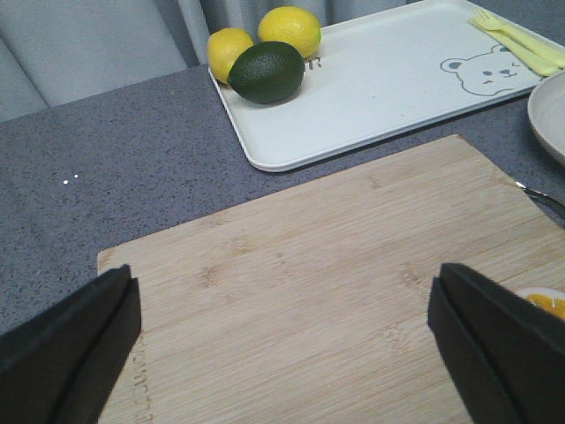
the wooden cutting board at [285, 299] forward separation from the gripper tips along the approach axis: 15.2 cm
L/R offset from the jaws to the wooden cutting board: 0.4 cm right
